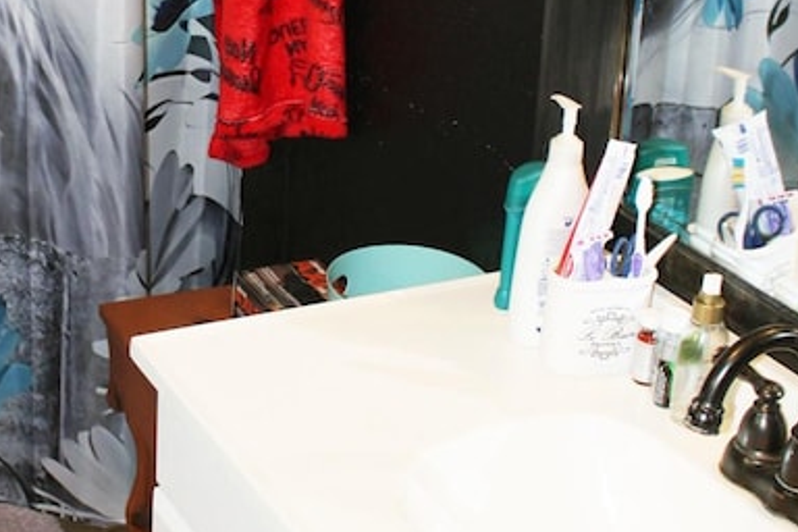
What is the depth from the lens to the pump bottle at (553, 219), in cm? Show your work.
Opposite edges: (580, 109), (518, 341)
Real span across the view ≈ 24.6 cm
Span in pixels = √((580 − 518)² + (341 − 109)²) = 240 px
Focal length ≈ 1640 px
Distance = focal length × real span / span in pixels = 1640 × 24.6 / 240 = 168.1 cm
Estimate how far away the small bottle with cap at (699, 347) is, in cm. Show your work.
Opposite edges: (721, 275), (673, 416)
Real span across the view ≈ 14.3 cm
Span in pixels = √((721 − 673)² + (416 − 275)²) = 149 px
Distance = focal length × real span / span in pixels = 1640 × 14.3 / 149 = 157.4 cm
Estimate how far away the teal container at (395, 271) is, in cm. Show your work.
Opposite edges: (331, 286), (476, 264)
Real span across the view ≈ 18.7 cm
Span in pixels = √((476 − 331)² + (286 − 264)²) = 147 px
Distance = focal length × real span / span in pixels = 1640 × 18.7 / 147 = 208.6 cm
